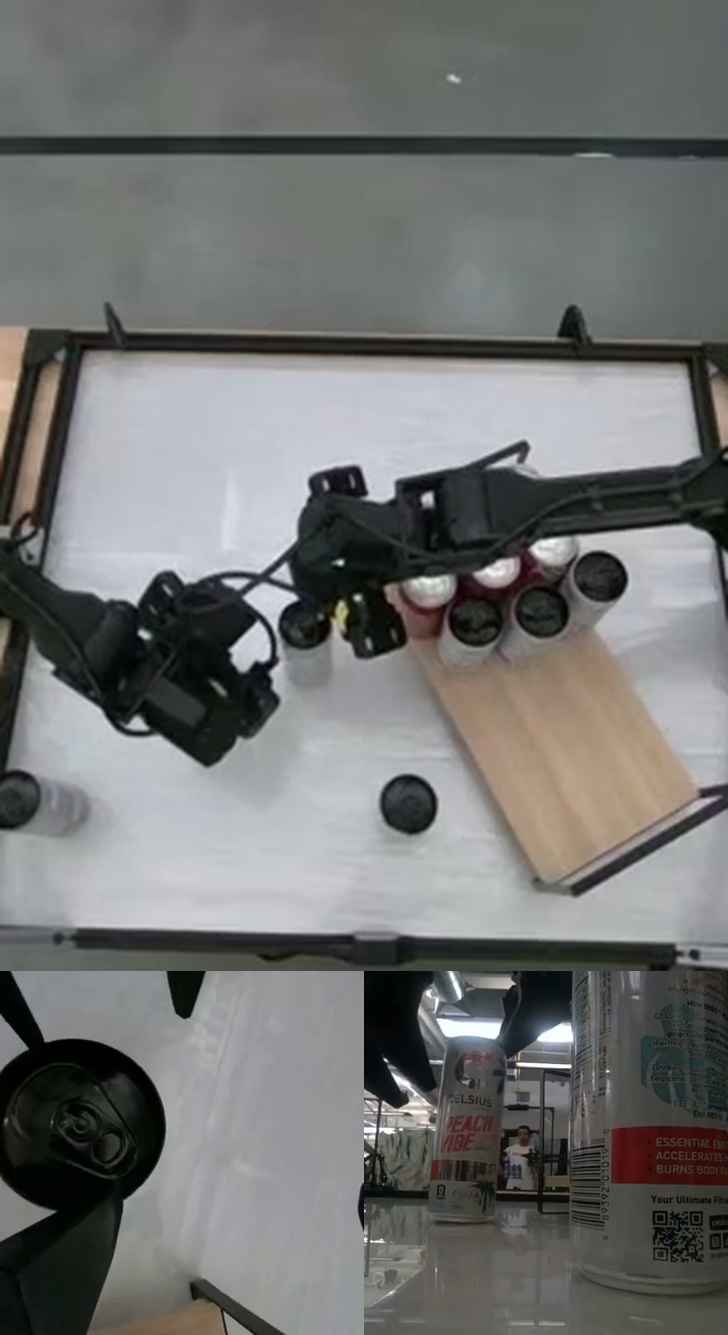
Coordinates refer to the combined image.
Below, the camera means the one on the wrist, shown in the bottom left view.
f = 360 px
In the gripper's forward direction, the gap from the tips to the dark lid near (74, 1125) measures 0.006 m.
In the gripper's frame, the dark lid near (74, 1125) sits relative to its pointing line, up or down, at 0.025 m up.
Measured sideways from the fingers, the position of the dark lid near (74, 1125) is 0.048 m to the left.
